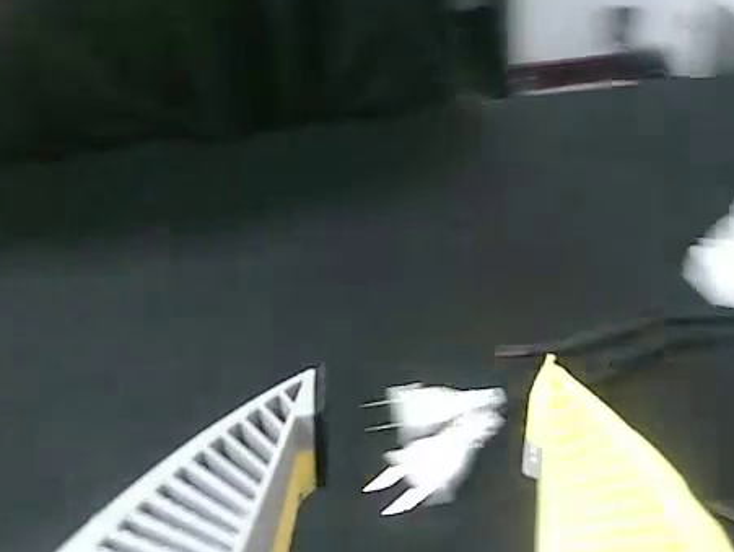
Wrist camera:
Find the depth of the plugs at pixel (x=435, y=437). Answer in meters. 0.296 m
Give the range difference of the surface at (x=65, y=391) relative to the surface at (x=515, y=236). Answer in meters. -0.052 m
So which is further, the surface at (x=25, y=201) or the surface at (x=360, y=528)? The surface at (x=25, y=201)
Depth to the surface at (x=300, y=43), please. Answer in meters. 0.444 m
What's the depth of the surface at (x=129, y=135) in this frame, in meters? 0.480 m
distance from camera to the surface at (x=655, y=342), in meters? 0.334 m
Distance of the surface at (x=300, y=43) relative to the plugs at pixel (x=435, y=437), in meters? 0.261 m
